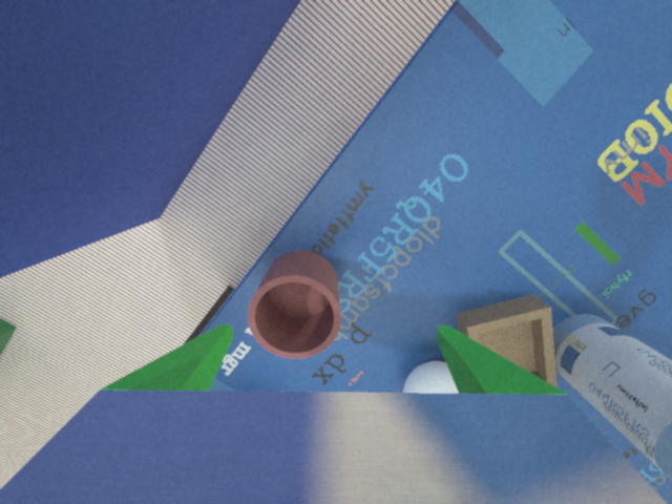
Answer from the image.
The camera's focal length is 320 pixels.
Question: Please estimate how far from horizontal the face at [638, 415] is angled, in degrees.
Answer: 90 degrees.

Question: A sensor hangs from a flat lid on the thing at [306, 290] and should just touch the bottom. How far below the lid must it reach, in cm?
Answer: 4.6 centimetres.

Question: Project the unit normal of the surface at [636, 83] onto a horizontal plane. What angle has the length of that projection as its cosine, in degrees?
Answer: 90 degrees.

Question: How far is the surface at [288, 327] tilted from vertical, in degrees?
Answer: 1 degree.

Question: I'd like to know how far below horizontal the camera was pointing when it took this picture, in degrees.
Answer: 73 degrees.

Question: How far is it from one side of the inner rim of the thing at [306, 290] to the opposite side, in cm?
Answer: 5.0 centimetres.

